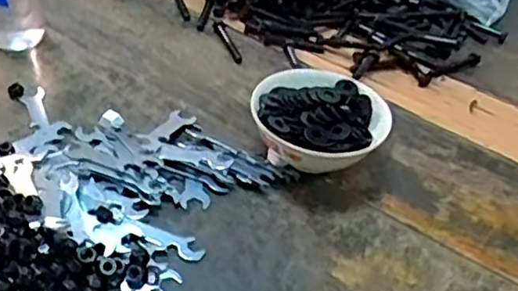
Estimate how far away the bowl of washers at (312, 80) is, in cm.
63.6
